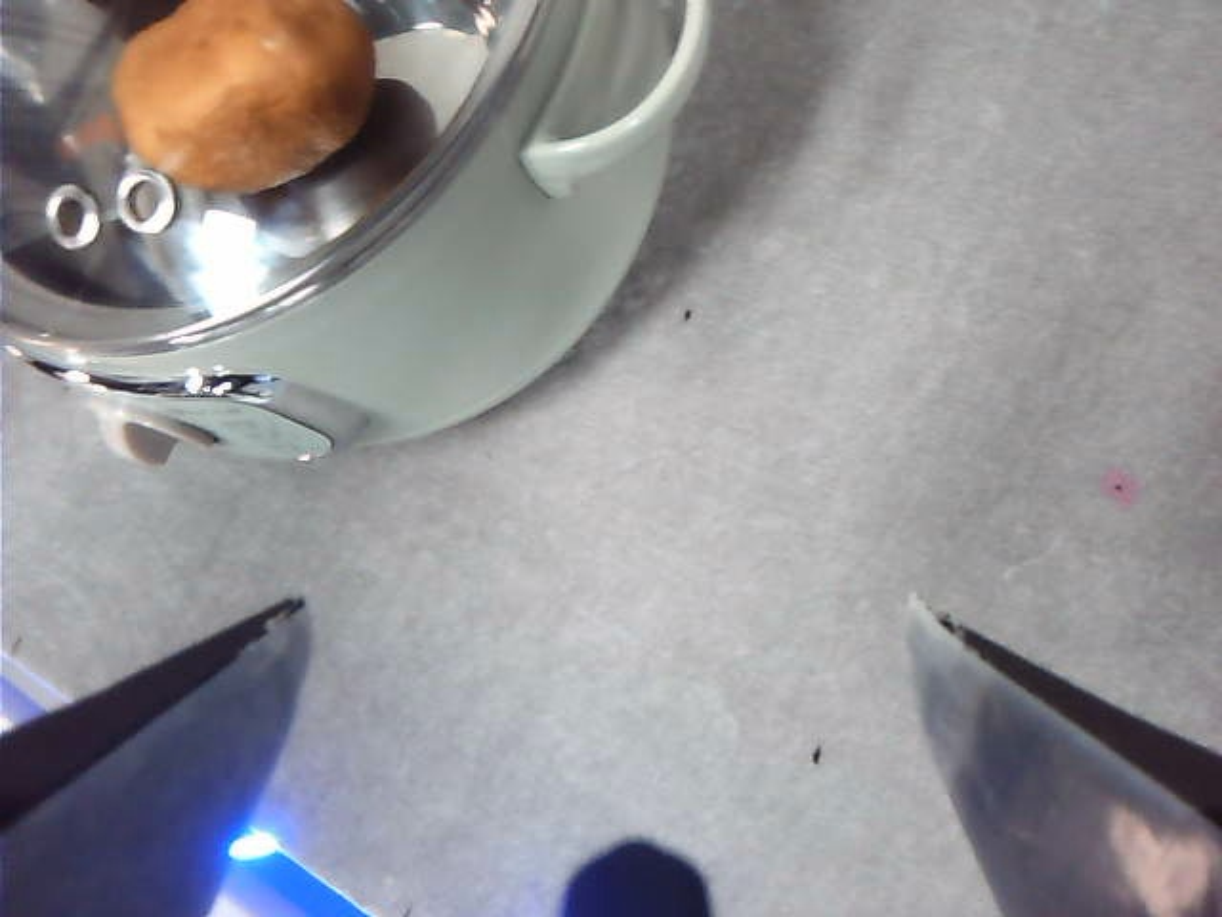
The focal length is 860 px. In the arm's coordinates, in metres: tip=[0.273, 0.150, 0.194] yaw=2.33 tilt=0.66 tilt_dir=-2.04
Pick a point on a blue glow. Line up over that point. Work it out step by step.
Blue glow: pixel (251, 845)
Spot straight below the gripper: (749, 652)
Gap right in the picture: about -0.002 m
Gap up in the picture: about -0.017 m
Picture right, in the arm's axes = (cos(yaw), sin(yaw)) = (cos(2.33), sin(2.33)) = (-0.688, 0.725)
Picture up, in the arm's axes = (-sin(yaw), cos(yaw)) = (-0.725, -0.688)
Move = gap right * picture right + gap up * picture up = -0.002 * (-0.688, 0.725) + (-0.017) * (-0.725, -0.688) = (0.014, 0.010) m
New position = tip + move = (0.273, 0.150) + (0.014, 0.010) = (0.287, 0.160) m
Distance to move = sqrt(0.014^2 + 0.010^2) = 0.017 m
Lined up already (within 0.02 m)? 0.017 < 0.02, so yes
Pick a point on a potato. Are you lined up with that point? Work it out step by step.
Potato: pixel (241, 86)
Spot straight below the gripper: (749, 652)
Gap right in the picture: about -0.146 m
Gap up in the picture: about 0.174 m
Picture right, in the arm's axes = (cos(yaw), sin(yaw)) = (cos(2.33), sin(2.33)) = (-0.688, 0.725)
Picture up, in the arm's axes = (-sin(yaw), cos(yaw)) = (-0.725, -0.688)
Move = gap right * picture right + gap up * picture up = -0.146 * (-0.688, 0.725) + 0.174 * (-0.725, -0.688) = (-0.026, -0.226) m
New position = tip + move = (0.273, 0.150) + (-0.026, -0.226) = (0.247, -0.076) m
Distance to move = sqrt((-0.026)^2 + (-0.226)^2) = 0.227 m
Lined up (within 0.02 m)? 0.227 >= 0.02, so no
